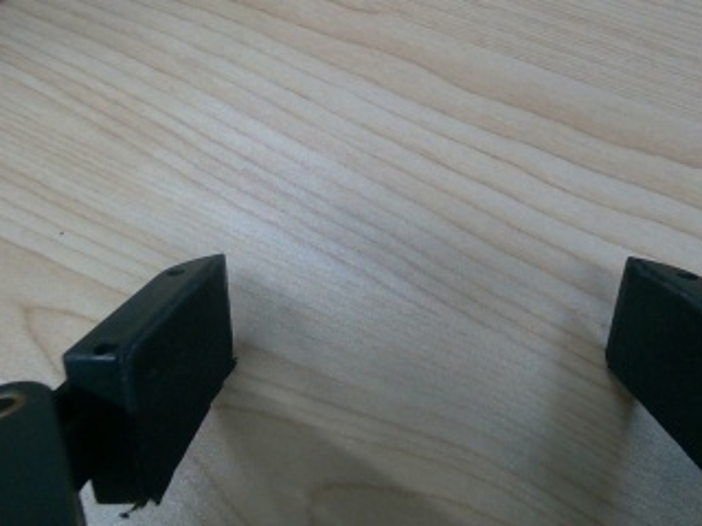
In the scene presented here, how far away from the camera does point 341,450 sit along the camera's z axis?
0.303 feet

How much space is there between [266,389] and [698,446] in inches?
2.93

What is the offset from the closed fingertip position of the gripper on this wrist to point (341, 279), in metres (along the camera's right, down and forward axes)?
(-0.016, -0.003, -0.003)

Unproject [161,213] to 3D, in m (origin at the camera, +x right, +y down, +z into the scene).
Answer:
(-0.047, -0.012, 0.120)

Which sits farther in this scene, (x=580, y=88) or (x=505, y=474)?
(x=580, y=88)

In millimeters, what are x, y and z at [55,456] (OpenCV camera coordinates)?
(-31, 20, 51)

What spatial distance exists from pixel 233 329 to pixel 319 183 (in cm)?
4.3

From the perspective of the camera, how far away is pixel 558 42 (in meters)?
0.14

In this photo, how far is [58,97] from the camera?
14.1cm

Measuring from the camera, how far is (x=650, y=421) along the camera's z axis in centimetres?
9.1

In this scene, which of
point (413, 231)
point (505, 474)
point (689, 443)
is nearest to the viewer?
point (689, 443)

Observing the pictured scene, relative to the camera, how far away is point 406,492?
3.48 inches

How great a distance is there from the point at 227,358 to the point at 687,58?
15.5 centimetres

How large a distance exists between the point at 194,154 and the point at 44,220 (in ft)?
0.13

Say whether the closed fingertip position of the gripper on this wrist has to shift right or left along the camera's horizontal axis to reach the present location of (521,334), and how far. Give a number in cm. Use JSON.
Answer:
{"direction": "right", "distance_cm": 2.3}

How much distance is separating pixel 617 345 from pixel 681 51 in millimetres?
104

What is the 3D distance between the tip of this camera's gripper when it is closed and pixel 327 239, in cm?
2.3

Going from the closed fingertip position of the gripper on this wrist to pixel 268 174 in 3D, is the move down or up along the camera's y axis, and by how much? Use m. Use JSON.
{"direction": "up", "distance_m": 0.029}

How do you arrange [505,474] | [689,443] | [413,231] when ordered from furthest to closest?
[413,231] → [505,474] → [689,443]

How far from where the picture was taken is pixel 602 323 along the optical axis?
0.10 metres

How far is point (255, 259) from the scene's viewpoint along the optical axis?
113 mm

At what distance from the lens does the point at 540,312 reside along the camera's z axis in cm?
10.3

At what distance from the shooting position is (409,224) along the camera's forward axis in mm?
115

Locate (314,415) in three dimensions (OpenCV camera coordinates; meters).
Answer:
(-0.007, 0.031, 0.096)

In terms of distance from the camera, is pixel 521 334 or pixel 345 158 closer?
pixel 521 334

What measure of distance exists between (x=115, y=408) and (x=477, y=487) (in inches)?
2.52

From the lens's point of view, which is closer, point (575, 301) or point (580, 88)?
point (575, 301)
